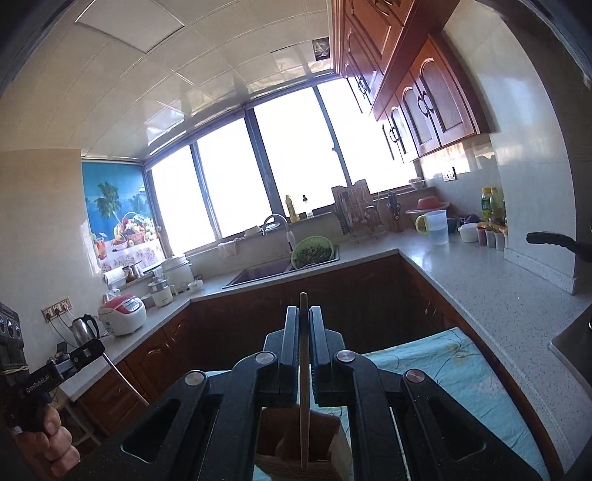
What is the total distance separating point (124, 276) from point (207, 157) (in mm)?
1317

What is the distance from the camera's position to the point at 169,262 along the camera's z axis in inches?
65.83

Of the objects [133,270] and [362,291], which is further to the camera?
[133,270]

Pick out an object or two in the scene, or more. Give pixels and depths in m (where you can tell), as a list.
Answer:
- grey counter (481,270): 0.601 m
- wooden chopstick (304,389)
- wooden utensil holder (296,448)
- kettle (85,328)
- rice cooker (122,311): 0.954 m

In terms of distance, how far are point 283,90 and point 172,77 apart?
101.4 centimetres

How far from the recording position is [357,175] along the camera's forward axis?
179.7 centimetres

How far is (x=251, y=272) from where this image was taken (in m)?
1.74

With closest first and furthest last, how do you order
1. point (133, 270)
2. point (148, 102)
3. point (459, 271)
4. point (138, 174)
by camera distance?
point (459, 271) < point (148, 102) < point (133, 270) < point (138, 174)

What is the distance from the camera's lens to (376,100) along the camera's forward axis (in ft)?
3.70

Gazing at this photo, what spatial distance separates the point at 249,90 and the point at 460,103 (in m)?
1.68

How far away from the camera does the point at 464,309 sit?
0.47 meters

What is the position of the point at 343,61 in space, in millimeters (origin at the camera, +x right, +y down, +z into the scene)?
(324, -1451, 1239)

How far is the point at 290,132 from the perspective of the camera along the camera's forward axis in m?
1.78

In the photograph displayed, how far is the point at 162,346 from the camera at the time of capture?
1094 millimetres

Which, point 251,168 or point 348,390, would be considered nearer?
point 348,390

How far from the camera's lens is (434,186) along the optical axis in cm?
157.3

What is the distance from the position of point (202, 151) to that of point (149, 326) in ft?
5.38

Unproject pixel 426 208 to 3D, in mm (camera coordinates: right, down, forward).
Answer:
(856, -302, 1356)
